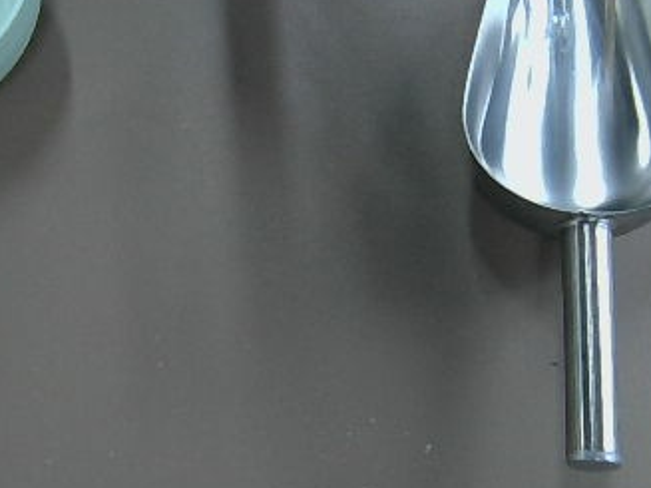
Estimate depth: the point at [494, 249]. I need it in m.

0.405 meters from the camera.

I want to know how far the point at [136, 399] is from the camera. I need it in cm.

Around 39.2 centimeters.

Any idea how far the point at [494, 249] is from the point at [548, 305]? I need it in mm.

About 33 millimeters apart.

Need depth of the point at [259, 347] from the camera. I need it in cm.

Maybe 39.6 centimeters.

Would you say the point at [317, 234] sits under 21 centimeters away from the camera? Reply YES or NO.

NO.

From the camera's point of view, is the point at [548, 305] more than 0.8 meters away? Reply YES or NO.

NO.

